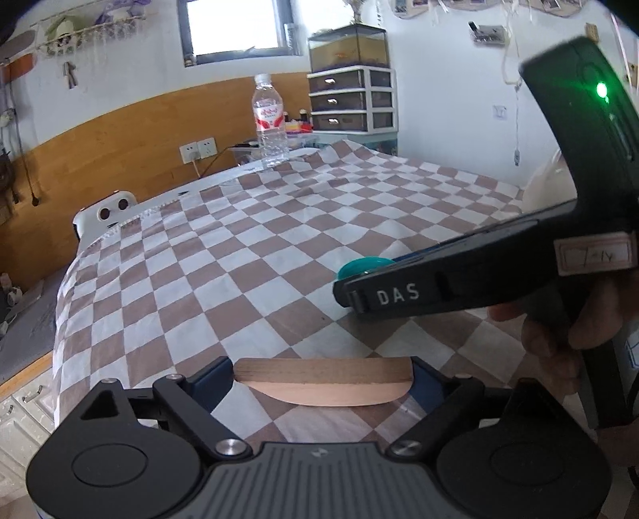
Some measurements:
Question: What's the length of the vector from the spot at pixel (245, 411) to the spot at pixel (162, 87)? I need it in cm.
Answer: 134.4 centimetres

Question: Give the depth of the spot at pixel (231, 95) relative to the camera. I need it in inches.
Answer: 43.7 inches

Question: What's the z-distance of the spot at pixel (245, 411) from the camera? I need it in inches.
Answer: 6.0 inches

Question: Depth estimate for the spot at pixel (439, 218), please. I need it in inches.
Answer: 12.9 inches

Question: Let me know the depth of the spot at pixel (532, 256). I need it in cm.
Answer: 6.9 centimetres

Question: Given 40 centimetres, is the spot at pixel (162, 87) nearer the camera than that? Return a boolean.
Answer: False

